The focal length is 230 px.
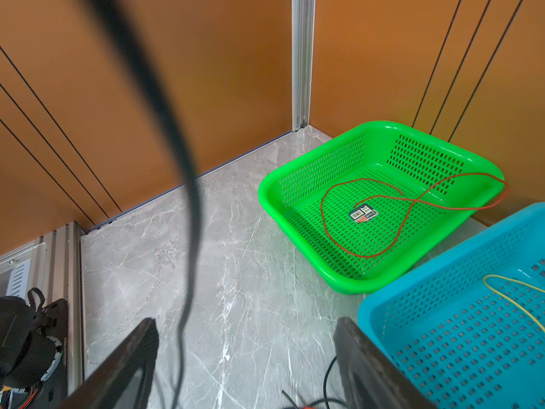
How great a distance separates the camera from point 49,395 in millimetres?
313

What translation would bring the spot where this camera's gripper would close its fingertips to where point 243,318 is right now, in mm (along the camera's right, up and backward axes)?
(-41, -127, -285)

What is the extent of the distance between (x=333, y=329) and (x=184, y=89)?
565 mm

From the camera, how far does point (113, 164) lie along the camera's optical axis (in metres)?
0.53

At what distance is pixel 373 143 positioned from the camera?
584 millimetres

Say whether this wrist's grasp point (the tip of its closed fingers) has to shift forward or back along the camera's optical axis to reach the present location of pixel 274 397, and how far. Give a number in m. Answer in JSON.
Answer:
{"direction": "forward", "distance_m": 0.218}

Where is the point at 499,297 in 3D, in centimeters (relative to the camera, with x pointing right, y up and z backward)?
(34.0, -13.0, -38.5)

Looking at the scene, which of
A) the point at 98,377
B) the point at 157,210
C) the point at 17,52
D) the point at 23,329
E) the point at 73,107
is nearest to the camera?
the point at 98,377

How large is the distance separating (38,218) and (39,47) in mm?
352

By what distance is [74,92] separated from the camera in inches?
16.47

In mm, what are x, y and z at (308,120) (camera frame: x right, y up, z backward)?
(118, 272, -804)

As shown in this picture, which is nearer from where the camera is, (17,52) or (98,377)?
(98,377)

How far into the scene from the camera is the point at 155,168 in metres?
0.60

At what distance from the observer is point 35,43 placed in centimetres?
35.5

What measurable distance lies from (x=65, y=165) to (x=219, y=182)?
35.3 cm

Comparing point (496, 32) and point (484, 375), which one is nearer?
point (484, 375)

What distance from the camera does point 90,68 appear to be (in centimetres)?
41.5

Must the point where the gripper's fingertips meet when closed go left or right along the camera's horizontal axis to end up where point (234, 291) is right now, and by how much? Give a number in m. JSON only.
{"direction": "left", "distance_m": 0.061}

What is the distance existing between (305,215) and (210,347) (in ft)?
0.98

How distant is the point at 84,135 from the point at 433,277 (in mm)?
672

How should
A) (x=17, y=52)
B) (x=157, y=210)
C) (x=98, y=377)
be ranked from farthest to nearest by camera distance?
(x=157, y=210), (x=17, y=52), (x=98, y=377)

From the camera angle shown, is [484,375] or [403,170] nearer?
[484,375]

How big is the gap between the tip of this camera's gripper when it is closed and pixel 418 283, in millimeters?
280

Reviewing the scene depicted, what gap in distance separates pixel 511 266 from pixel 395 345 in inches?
9.49

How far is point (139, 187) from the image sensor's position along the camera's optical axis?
598 mm

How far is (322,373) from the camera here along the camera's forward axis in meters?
0.33

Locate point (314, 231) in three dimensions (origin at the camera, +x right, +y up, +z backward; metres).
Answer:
(0.084, -0.052, -0.484)
